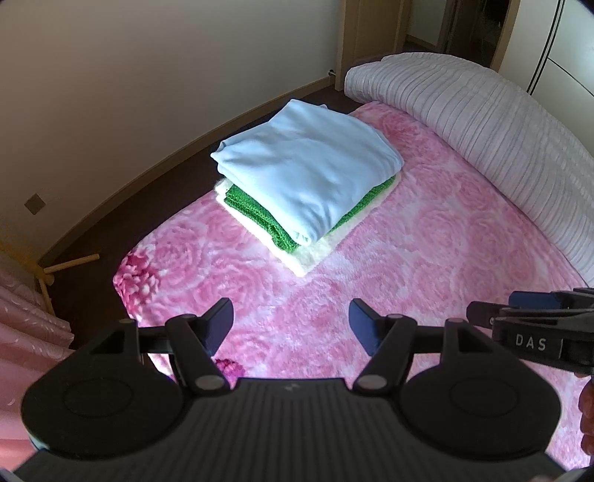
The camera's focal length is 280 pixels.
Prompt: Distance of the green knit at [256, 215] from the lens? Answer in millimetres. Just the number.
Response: 430

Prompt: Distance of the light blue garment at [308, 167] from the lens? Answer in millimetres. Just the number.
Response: 396

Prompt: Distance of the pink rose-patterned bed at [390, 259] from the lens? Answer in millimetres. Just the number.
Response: 459

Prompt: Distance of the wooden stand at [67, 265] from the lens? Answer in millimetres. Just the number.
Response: 885

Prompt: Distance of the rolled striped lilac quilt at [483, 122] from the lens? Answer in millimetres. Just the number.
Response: 509

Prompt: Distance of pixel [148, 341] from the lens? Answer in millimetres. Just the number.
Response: 86

